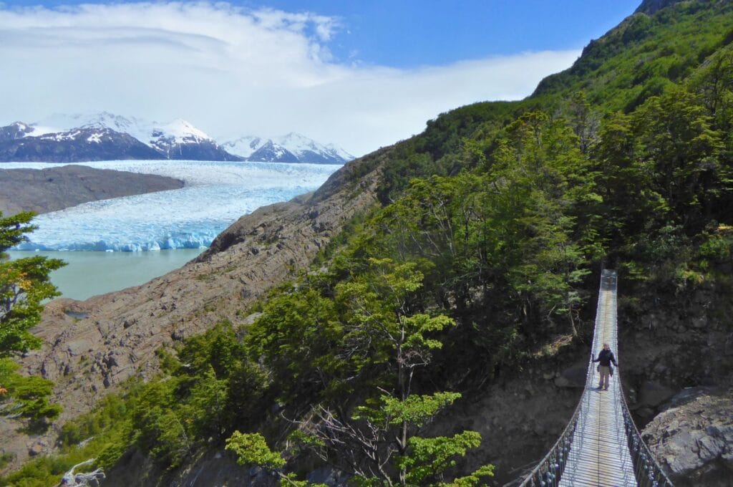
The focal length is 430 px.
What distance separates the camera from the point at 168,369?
88.3ft

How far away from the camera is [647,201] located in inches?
489

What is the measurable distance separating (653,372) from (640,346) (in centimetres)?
68

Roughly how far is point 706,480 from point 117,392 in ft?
99.0

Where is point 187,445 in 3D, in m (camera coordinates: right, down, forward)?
(-7.72, 8.68, 18.67)

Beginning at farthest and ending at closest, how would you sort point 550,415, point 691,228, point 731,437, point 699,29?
point 699,29 > point 691,228 > point 550,415 > point 731,437

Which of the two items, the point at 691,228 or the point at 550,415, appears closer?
the point at 550,415

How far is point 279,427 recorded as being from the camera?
1661 centimetres

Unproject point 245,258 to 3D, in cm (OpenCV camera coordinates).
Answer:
(-1141, 138, 4075)

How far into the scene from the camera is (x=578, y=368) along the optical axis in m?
10.7

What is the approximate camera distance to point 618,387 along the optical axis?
8.47 metres

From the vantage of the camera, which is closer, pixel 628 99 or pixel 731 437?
pixel 731 437

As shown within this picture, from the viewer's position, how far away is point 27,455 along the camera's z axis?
25.3 m

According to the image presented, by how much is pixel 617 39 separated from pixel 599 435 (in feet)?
228

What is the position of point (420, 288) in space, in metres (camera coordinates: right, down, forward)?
(1.67, 1.38, 13.36)

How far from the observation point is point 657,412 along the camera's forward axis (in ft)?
30.9

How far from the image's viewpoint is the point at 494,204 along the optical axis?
43.7 ft

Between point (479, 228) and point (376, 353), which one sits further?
point (479, 228)

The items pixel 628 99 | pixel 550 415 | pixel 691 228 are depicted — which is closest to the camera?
pixel 550 415

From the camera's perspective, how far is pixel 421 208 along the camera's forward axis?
1563 cm

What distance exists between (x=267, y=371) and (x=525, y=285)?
12.7 m

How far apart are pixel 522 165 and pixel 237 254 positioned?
3350 cm

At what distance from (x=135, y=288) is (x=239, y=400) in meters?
28.9
